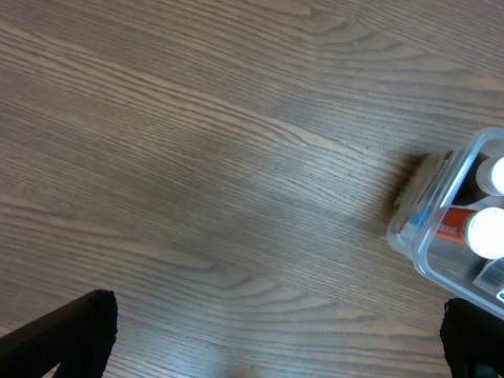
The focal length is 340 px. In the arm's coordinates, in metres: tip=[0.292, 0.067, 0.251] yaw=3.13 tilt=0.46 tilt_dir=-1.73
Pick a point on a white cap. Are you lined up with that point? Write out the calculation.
White cap: at (492, 230)
Where the gripper would land: (258, 221)
Gap right in the picture ≈ 0.150 m
Gap up in the picture ≈ 0.008 m (measured in the arm's xy plane; from this camera angle, the point appears below the landing spot)
Picture right, in the arm's axes = (cos(yaw), sin(yaw)) = (cos(3.13), sin(3.13)) = (-1.000, 0.012)
Picture up, in the arm's axes = (-sin(yaw), cos(yaw)) = (-0.012, -1.000)
Move = gap right · picture right + gap up · picture up = 0.150 · (-1.000, 0.012) + 0.008 · (-0.012, -1.000) = (-0.150, -0.006) m
New position = tip + move = (0.292, 0.067) + (-0.150, -0.006) = (0.142, 0.061) m
Distance to move = √((-0.150)² + (-0.006)²) = 0.150 m
Lined up (within 0.02 m)? 0.150 ≥ 0.02, so no
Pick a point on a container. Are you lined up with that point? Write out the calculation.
Container: at (443, 262)
Where the gripper would land: (258, 221)
Gap right in the picture ≈ 0.199 m
Gap up in the picture ≈ -0.044 m
Picture right, in the arm's axes = (cos(yaw), sin(yaw)) = (cos(3.13), sin(3.13)) = (-1.000, 0.012)
Picture up, in the arm's axes = (-sin(yaw), cos(yaw)) = (-0.012, -1.000)
Move = gap right · picture right + gap up · picture up = 0.199 · (-1.000, 0.012) + (-0.044) · (-0.012, -1.000) = (-0.198, 0.046) m
New position = tip + move = (0.292, 0.067) + (-0.198, 0.046) = (0.094, 0.113) m
Distance to move = √((-0.198)² + 0.046²) = 0.203 m
Lined up (within 0.02 m)? 0.203 ≥ 0.02, so no
